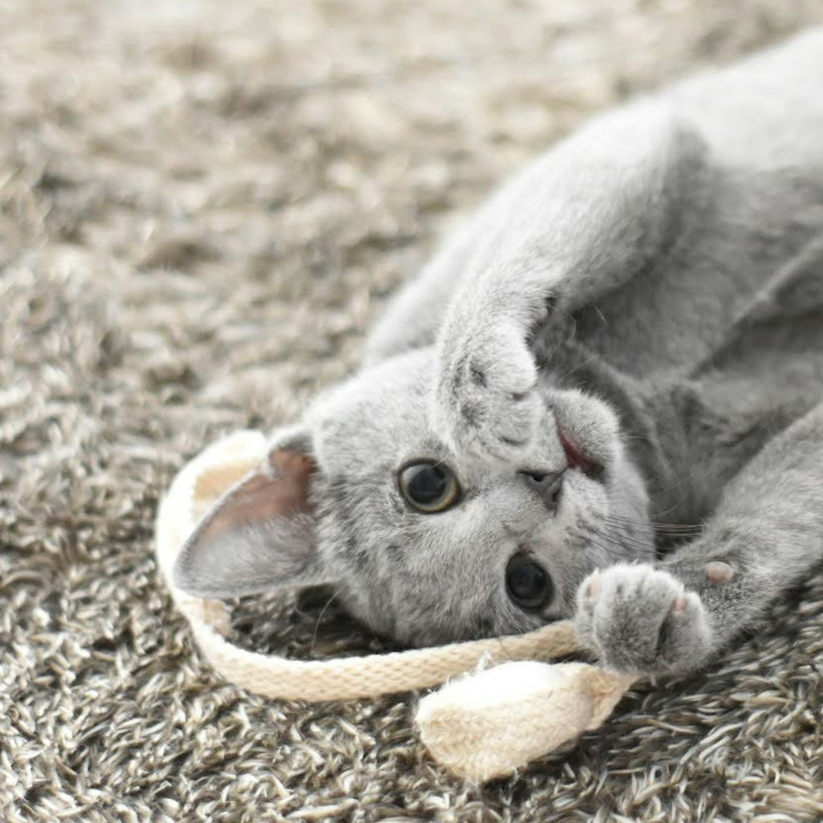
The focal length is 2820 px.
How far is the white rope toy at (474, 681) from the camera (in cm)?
77.8
